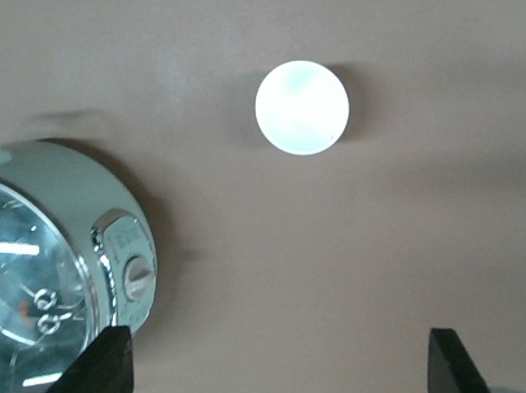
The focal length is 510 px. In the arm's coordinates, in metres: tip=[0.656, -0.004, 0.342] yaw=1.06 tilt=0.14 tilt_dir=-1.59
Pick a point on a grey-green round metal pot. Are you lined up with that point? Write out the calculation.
Grey-green round metal pot: at (24, 247)
Spot straight below the gripper: (343, 174)
Gap right in the image ≈ -0.309 m
Gap up in the image ≈ -0.062 m
Image right, in the arm's axes = (cos(yaw), sin(yaw)) = (cos(1.06), sin(1.06)) = (0.489, 0.872)
Image up, in the arm's axes = (-sin(yaw), cos(yaw)) = (-0.872, 0.489)
Move = gap right × image right + gap up × image up = -0.309 × (0.489, 0.872) + (-0.062) × (-0.872, 0.489) = (-0.097, -0.300) m
New position = tip + move = (0.656, -0.004) + (-0.097, -0.300) = (0.559, -0.304) m
Length of the move = √((-0.097)² + (-0.300)²) = 0.315 m
Lined up (within 0.02 m)? 0.315 ≥ 0.02, so no
